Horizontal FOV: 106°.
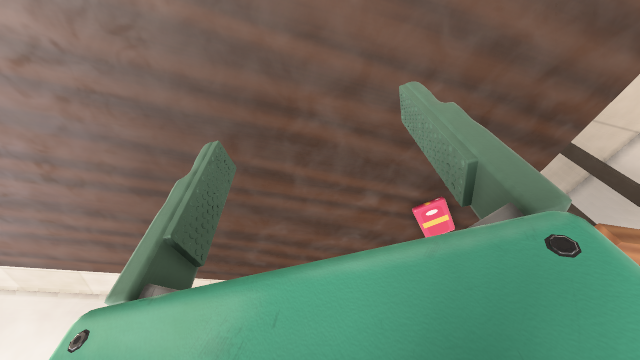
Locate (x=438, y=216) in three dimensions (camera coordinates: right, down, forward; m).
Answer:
(0.203, 0.063, 0.420)

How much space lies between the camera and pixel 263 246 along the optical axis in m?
0.464

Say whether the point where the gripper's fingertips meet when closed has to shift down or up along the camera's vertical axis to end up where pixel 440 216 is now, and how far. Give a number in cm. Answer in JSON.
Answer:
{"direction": "down", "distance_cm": 9.1}

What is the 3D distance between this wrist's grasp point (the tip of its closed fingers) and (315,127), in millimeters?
173

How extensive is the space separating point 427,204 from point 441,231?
8.2cm

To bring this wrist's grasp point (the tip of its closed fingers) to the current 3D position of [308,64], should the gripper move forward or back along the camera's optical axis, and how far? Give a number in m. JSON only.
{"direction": "forward", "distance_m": 0.120}

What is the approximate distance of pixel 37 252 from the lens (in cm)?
43.6

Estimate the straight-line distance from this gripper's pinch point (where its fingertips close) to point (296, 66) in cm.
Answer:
15.4

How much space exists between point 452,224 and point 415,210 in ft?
0.282

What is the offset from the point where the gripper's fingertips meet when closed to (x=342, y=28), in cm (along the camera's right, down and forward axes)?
(2.8, -12.2, 10.1)

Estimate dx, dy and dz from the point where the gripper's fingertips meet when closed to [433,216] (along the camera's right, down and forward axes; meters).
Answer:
(0.200, 0.091, 0.276)

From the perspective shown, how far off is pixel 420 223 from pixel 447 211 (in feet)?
0.158

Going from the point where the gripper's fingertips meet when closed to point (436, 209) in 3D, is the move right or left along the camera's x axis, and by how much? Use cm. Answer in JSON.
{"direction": "right", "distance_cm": 20.0}

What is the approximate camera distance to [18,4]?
21.8cm

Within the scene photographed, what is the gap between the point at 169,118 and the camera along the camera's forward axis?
293 millimetres

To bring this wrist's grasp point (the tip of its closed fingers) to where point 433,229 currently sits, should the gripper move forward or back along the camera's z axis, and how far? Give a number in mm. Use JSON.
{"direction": "forward", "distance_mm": 299}

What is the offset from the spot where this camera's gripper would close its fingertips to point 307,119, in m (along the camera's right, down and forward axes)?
(-0.010, -0.047, 0.161)

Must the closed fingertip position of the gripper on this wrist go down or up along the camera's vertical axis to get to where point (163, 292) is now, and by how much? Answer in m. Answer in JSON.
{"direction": "down", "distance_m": 0.063}

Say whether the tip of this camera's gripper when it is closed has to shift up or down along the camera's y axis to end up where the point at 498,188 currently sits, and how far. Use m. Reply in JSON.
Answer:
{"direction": "down", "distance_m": 0.031}

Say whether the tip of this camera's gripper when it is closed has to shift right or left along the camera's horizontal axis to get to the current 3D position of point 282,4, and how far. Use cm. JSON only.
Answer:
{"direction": "left", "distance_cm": 2.9}
